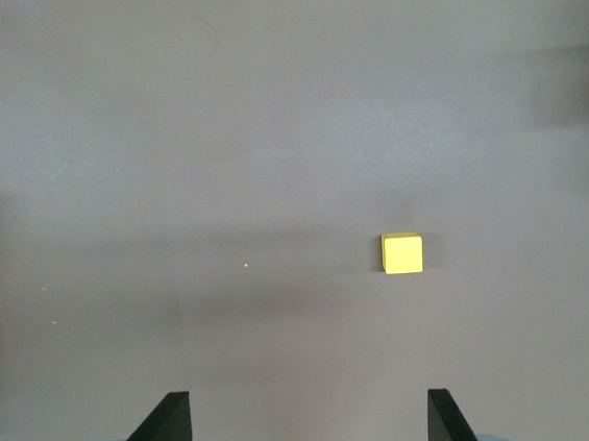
<question>How far back from the lens is the yellow block? (in centimeters) Round it.</question>
<answer>Close to 54 centimetres.</answer>
<question>Which way is the yellow block from the fingertips, left or right, and how far? (in centimeters) Round it.</question>
<answer>Something like 10 centimetres right.</answer>
